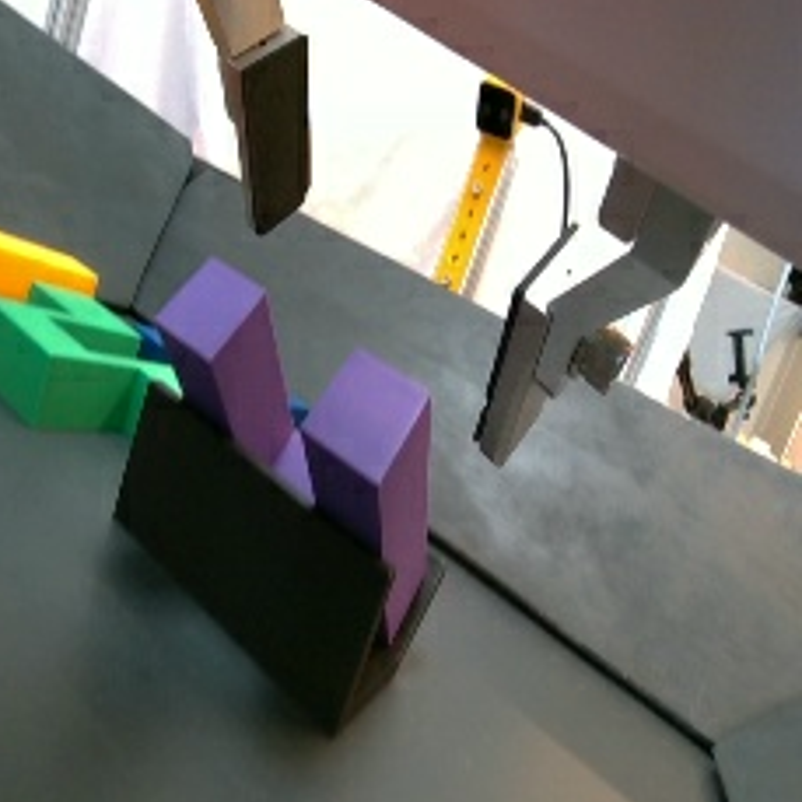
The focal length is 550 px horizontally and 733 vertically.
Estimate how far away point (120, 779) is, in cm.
13.6
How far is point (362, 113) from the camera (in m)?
0.703
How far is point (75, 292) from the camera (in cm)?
41.2
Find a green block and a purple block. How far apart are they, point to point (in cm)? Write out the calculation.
Green block: pixel (61, 358), depth ≈ 26.6 cm
Purple block: pixel (218, 327), depth ≈ 19.5 cm
Difference across the image ≈ 9.4 cm
Depth difference = 26.6 − 19.5 = 7.1 cm
Total distance = √(difference across the image² + depth difference²) = √(9.4² + 7.1²) = 11.8 cm
